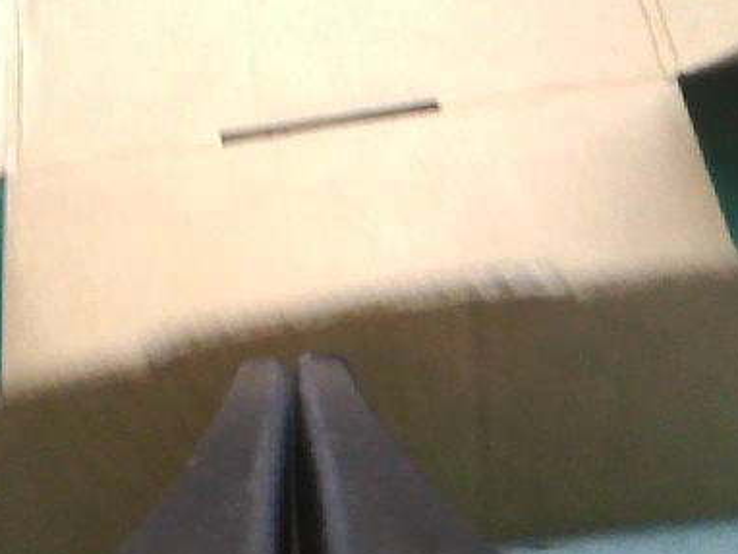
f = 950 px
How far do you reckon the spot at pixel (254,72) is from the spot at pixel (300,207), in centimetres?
4.1 centimeters
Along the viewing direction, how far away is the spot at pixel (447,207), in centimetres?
23.3 centimeters
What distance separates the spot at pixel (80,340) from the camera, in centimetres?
22.0 centimeters
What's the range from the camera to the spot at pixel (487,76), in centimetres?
24.6 centimeters
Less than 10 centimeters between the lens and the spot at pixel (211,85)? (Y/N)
N
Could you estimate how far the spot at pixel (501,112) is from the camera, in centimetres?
24.2 centimeters
